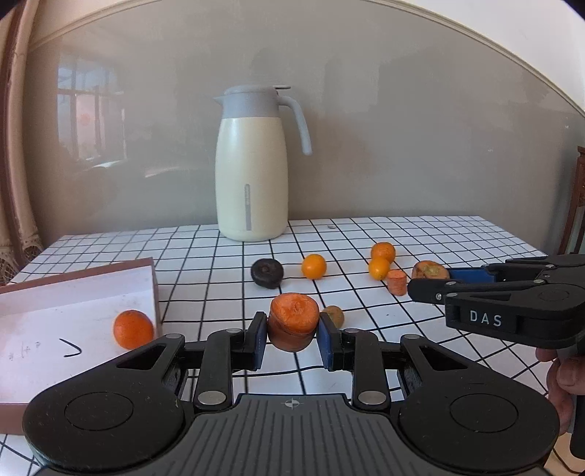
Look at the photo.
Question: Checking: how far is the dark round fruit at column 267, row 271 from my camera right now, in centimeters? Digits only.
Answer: 34.6

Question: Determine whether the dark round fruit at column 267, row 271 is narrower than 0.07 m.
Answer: Yes.

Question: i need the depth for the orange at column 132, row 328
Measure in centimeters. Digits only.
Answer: 22.1

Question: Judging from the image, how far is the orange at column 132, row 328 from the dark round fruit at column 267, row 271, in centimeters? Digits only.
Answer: 17.9

